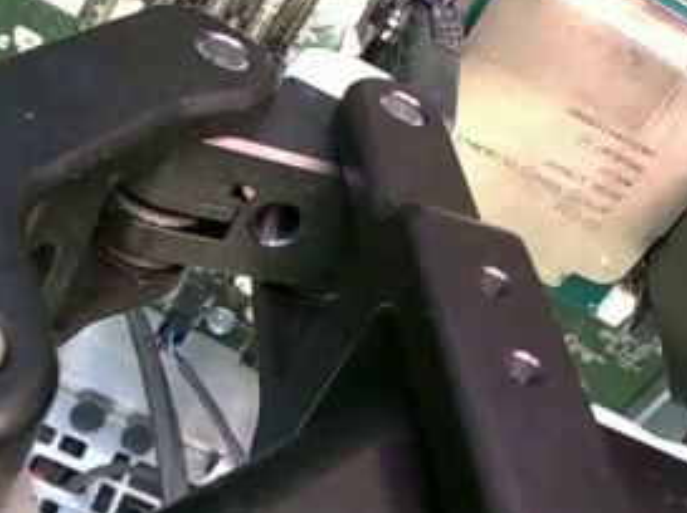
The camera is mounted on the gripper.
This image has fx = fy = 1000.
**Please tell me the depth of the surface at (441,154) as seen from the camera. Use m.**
It's 0.109 metres away.

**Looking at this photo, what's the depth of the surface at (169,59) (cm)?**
It's 10.4 centimetres away.

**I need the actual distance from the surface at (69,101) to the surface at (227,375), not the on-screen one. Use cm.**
Around 21.0 centimetres, point to point.

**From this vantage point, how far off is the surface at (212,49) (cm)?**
It's roughly 11.0 centimetres from the lens.

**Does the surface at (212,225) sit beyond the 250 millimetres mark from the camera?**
No

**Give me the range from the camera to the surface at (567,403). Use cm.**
I'd estimate 7.8 centimetres.

